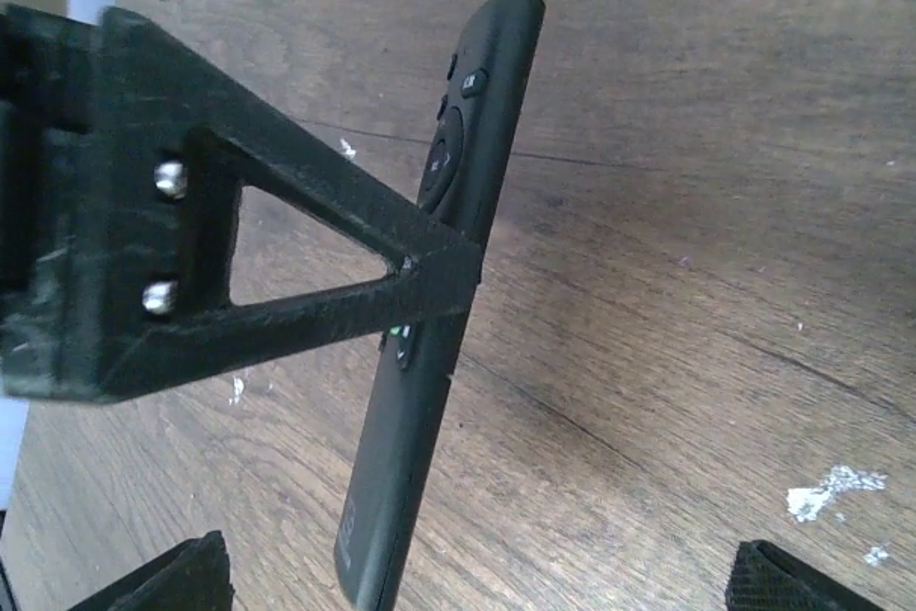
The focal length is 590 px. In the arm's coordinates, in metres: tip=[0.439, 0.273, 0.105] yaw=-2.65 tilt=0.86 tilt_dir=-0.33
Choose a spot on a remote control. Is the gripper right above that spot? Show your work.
Remote control: pixel (488, 71)
Where the gripper would land: (684, 525)
Error right in the picture ≈ -0.015 m
Error up in the picture ≈ 0.104 m
Picture right, in the arm's axes = (cos(yaw), sin(yaw)) = (cos(-2.65), sin(-2.65)) = (-0.882, -0.472)
Picture up, in the arm's axes = (-sin(yaw), cos(yaw)) = (0.472, -0.882)
Move = error right · picture right + error up · picture up = -0.015 · (-0.882, -0.472) + 0.104 · (0.472, -0.882) = (0.062, -0.085) m
Target = tip + move = (0.439, 0.273) + (0.062, -0.085) = (0.501, 0.188) m
Distance to move = √(0.062² + (-0.085)²) = 0.105 m
Lined up (within 0.02 m)? 0.105 ≥ 0.02, so no
